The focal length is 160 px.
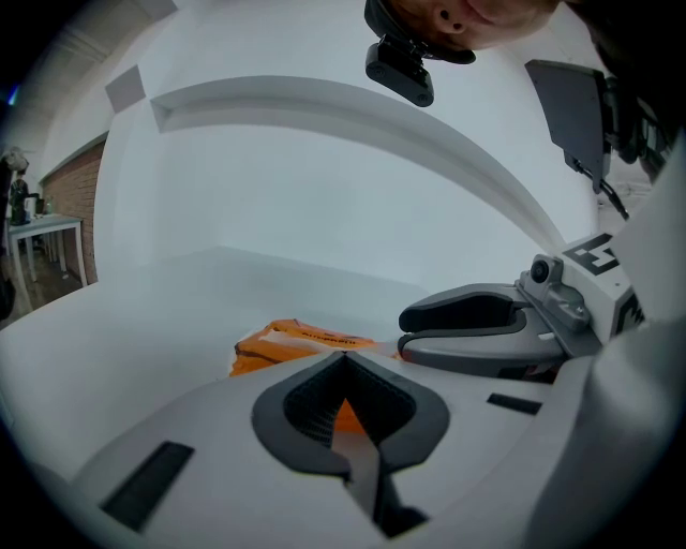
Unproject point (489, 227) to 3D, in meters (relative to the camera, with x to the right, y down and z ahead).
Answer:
(0.488, -0.152, 0.419)

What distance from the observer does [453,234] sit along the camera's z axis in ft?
1.379

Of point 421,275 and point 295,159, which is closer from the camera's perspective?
point 295,159

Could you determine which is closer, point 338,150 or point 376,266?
point 338,150

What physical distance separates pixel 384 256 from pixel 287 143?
384 mm

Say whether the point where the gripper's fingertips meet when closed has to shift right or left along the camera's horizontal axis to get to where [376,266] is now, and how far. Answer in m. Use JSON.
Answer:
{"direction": "right", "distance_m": 0.085}

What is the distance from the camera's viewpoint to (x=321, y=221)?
15.41 inches

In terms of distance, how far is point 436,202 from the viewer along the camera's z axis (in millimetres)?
383

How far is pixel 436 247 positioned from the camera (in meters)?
0.431

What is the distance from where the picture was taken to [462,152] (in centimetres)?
30.4

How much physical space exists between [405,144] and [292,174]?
0.965 ft

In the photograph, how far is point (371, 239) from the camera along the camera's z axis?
41.2 centimetres

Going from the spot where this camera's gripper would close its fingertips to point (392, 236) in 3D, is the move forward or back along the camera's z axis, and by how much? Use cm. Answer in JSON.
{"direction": "forward", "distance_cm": 30.2}

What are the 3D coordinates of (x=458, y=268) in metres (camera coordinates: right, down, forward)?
(0.377, -0.016, 0.463)

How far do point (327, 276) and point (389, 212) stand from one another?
0.227 m

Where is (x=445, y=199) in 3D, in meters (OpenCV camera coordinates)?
(0.284, -0.204, 0.382)

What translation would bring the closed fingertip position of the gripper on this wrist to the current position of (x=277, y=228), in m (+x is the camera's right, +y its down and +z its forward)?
(-0.177, -0.169, 0.283)

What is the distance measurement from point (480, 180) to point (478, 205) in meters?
0.076

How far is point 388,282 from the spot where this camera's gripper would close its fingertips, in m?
0.349

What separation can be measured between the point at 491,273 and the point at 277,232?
0.747 metres

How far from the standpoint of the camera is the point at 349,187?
0.365 metres

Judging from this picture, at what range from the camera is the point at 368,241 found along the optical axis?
414 millimetres

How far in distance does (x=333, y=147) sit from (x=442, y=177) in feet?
0.964

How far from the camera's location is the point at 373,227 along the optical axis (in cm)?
40.2
